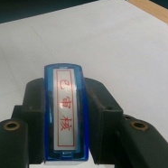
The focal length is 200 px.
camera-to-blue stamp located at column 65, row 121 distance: 9 centimetres
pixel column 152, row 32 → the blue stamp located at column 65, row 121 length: 45 centimetres
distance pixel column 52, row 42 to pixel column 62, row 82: 36 centimetres
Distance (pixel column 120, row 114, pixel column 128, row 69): 32 centimetres
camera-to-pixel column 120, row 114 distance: 8 centimetres
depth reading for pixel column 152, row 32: 49 centimetres
